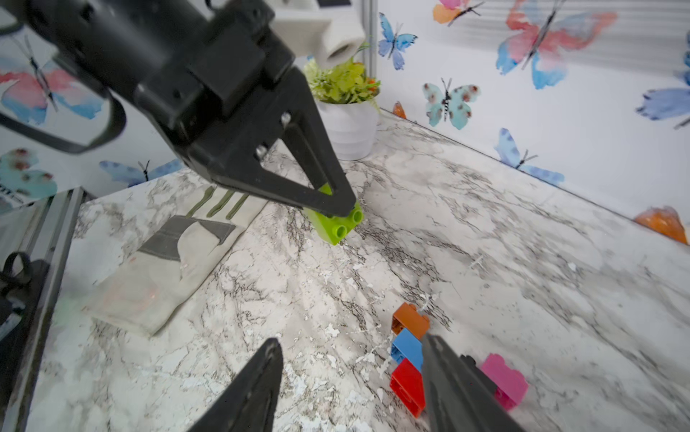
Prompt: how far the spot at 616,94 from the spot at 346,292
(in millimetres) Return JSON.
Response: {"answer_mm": 455}

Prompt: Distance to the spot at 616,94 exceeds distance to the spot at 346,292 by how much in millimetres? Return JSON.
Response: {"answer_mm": 45}

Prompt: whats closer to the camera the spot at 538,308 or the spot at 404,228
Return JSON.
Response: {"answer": "spot at 538,308"}

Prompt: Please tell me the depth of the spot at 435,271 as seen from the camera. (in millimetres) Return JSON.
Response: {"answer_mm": 308}

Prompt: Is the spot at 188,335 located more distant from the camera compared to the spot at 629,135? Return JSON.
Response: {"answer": false}

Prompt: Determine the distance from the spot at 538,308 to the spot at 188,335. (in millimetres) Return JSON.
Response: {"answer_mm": 391}

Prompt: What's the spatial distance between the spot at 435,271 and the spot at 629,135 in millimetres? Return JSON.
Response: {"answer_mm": 339}

